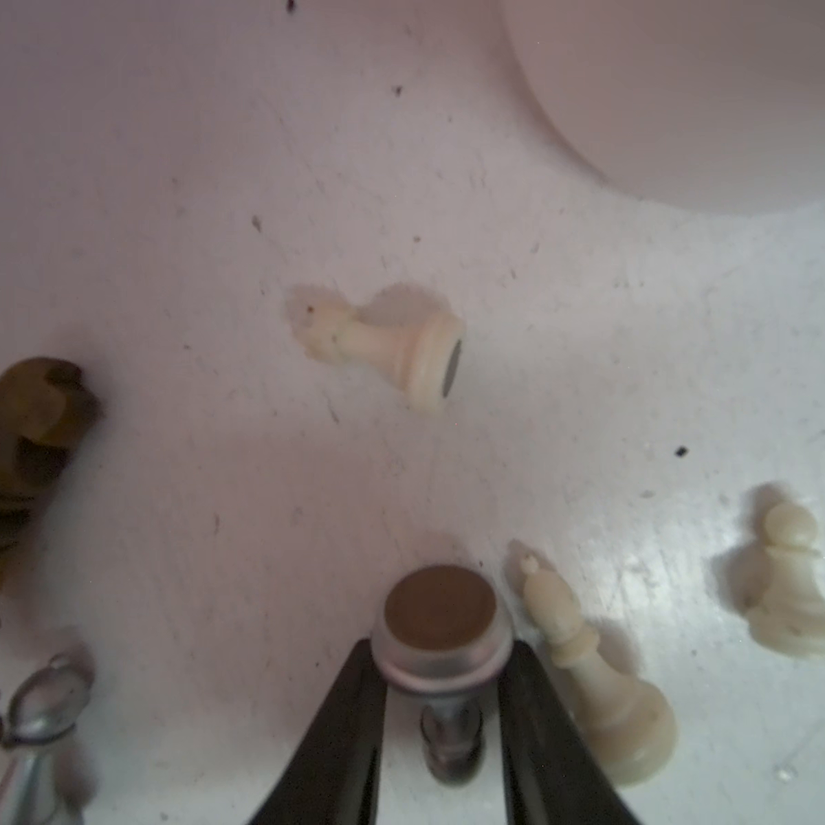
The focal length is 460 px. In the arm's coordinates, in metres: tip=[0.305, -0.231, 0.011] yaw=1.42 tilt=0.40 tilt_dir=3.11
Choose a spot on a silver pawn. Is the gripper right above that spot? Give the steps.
Silver pawn: pixel (47, 702)
Spot straight below the gripper: (437, 666)
Offset right in the image: about -0.080 m
Offset up in the image: about -0.007 m
Image right, in the arm's axes = (cos(yaw), sin(yaw)) = (cos(1.42), sin(1.42)) = (0.150, 0.989)
Image up, in the arm's axes = (-sin(yaw), cos(yaw)) = (-0.989, 0.150)
Move = offset right * image right + offset up * image up = -0.080 * (0.150, 0.989) + (-0.007) * (-0.989, 0.150) = (-0.005, -0.080) m
New position = tip + move = (0.305, -0.231) + (-0.005, -0.080) = (0.300, -0.311) m
Distance to move = sqrt((-0.005)^2 + (-0.080)^2) = 0.080 m
Lined up (within 0.02 m)? 0.080 >= 0.02, so no
